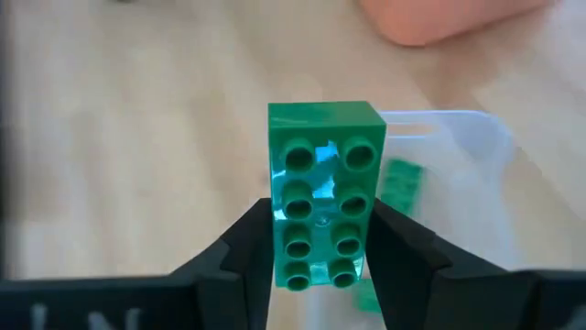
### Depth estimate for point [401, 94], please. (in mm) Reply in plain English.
The depth of point [401, 94] is 308 mm.

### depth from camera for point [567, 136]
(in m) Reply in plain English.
Relative to the camera, point [567, 136] sits at a depth of 0.269 m.

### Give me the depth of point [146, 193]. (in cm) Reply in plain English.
Along the camera's viewing axis, point [146, 193] is 28.4 cm out.

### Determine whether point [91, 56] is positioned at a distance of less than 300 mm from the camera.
no

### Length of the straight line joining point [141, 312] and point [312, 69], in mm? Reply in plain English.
The actual distance between point [141, 312] and point [312, 69] is close to 329 mm.

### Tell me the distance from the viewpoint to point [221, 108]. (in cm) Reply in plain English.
From where the picture was taken, point [221, 108] is about 32.3 cm away.

